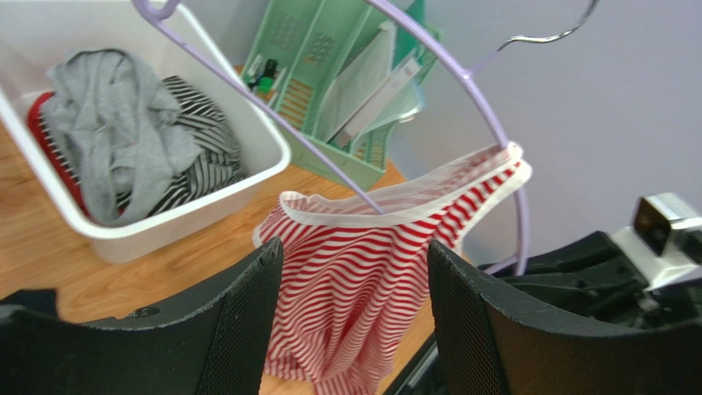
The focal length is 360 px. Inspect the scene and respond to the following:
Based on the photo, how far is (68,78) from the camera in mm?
418

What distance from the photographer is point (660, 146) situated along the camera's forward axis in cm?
57.1

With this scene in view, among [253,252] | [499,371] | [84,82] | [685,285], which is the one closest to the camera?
[499,371]

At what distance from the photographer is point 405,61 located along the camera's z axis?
55.9 centimetres

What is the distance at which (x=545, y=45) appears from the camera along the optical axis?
2.036 ft

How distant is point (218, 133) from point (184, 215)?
0.547 feet

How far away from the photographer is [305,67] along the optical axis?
2.776ft

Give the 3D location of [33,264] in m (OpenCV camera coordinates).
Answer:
(-0.411, 0.081, 0.449)

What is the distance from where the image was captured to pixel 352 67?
0.744m

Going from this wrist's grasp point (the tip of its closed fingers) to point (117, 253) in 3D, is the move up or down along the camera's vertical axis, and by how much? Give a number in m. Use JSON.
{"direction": "down", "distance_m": 0.047}

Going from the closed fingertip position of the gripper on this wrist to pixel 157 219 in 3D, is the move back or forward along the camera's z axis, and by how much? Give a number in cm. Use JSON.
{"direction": "forward", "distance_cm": 23.6}

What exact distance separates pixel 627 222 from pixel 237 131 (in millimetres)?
707

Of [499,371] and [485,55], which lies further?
[485,55]

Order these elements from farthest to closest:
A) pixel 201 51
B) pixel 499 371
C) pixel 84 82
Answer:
1. pixel 201 51
2. pixel 84 82
3. pixel 499 371

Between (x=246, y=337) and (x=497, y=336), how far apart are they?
65 mm

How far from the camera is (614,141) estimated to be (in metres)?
0.609

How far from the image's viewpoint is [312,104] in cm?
84.1

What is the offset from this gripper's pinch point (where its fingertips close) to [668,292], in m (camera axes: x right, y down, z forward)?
(0.274, 0.061, 0.159)

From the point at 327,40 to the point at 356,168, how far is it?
0.983 ft

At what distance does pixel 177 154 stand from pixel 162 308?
0.439m

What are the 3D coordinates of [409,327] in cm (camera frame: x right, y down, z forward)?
(10.4, 24.4, 68.2)

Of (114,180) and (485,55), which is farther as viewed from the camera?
(485,55)

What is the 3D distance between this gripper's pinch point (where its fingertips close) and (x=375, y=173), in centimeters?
58.4

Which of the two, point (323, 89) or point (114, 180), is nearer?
point (114, 180)

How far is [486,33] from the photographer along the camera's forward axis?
0.675 m

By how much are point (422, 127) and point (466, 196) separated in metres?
0.627

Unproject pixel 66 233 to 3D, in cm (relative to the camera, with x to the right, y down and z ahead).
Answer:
(-39.7, 4.5, 48.2)
